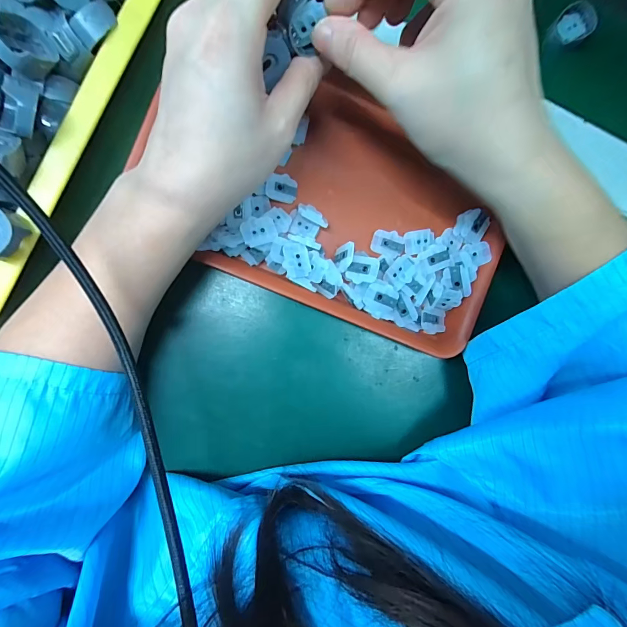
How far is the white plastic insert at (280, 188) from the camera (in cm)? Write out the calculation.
Edge pixels: (264, 188), (297, 188)
Real size ≈ 2.1 cm
Apparent size = 297 − 264 = 33 px
Focal length ≈ 360 px
Depth = focal length × real size ÷ apparent size = 360 × 2.1 ÷ 33 = 22.9 cm
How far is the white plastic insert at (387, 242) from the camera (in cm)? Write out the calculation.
Edge pixels: (370, 244), (404, 244)
Real size ≈ 2.3 cm
Apparent size = 404 − 370 = 34 px
Depth = focal length × real size ÷ apparent size = 360 × 2.3 ÷ 34 = 24.4 cm
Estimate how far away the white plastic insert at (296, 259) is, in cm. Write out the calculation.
Edge pixels: (295, 241), (295, 278)
Real size ≈ 2.3 cm
Apparent size = 278 − 241 = 37 px
Depth = focal length × real size ÷ apparent size = 360 × 2.3 ÷ 37 = 22.4 cm
